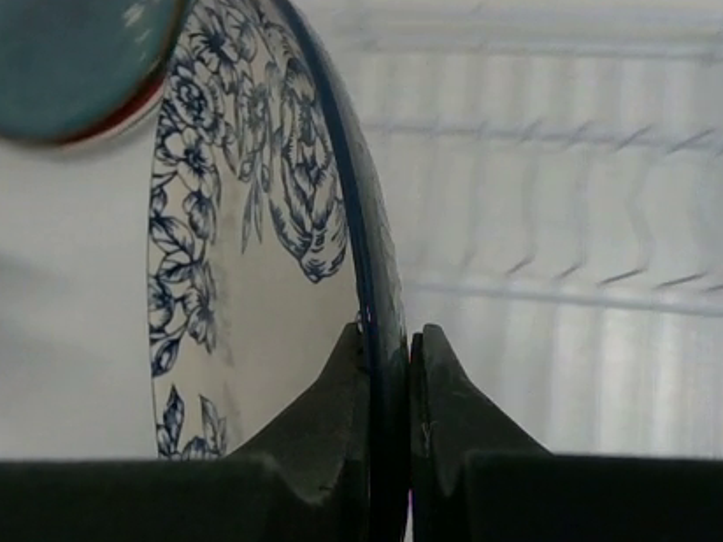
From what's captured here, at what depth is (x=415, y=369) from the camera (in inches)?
4.54

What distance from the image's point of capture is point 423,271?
47.0cm

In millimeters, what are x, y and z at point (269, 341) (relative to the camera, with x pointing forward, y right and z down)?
(189, -25, 19)

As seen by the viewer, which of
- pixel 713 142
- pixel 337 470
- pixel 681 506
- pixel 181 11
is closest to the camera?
pixel 681 506

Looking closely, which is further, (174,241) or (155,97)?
(155,97)

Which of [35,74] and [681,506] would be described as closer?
[681,506]

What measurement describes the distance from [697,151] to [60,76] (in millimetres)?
456

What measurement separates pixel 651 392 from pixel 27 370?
0.446m

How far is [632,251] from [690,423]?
0.366 ft

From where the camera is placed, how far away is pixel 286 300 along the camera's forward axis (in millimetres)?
180

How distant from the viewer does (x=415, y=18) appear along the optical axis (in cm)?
49.4

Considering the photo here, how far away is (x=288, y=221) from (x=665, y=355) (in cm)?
33.2

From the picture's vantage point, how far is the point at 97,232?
1.752 feet

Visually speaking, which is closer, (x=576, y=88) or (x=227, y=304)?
(x=227, y=304)

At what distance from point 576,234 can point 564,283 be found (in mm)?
34

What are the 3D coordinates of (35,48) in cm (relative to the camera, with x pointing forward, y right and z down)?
(52.9, -24.9, -17.1)

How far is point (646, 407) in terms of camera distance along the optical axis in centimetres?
42.5

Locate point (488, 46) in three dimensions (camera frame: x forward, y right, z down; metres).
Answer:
(0.478, 0.091, -0.160)

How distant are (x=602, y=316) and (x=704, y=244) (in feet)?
0.260

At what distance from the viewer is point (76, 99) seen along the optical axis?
0.503 metres

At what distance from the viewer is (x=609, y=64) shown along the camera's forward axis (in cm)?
45.6

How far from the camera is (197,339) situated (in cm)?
22.7

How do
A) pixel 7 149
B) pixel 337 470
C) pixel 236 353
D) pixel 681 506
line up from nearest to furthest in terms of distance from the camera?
pixel 681 506 < pixel 337 470 < pixel 236 353 < pixel 7 149
